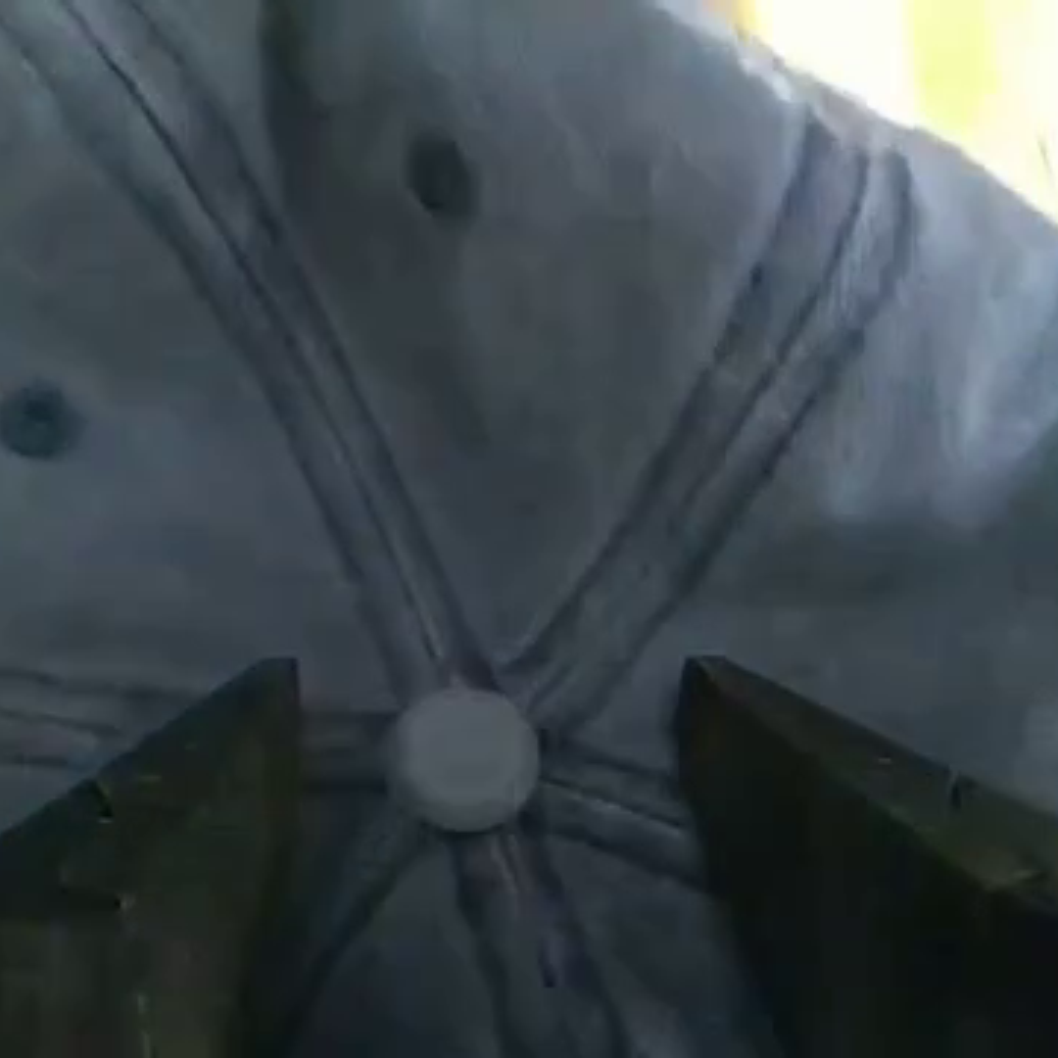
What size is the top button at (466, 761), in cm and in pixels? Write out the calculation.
Physical size ≈ 1.5 cm
Opposite edges: (389, 761), (536, 761)
Size in pixels = 536 − 389 = 147 px
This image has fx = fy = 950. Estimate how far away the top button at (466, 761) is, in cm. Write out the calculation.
Depth = focal length × physical size / size in pixels = 950 × 1.5 / 147 = 9.7 cm
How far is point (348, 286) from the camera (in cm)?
11.0
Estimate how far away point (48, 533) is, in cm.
10.6
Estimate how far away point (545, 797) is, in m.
0.097
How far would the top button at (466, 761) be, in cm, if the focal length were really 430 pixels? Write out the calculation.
Depth = focal length × physical size / size in pixels = 430 × 1.5 / 147 = 4.4 cm
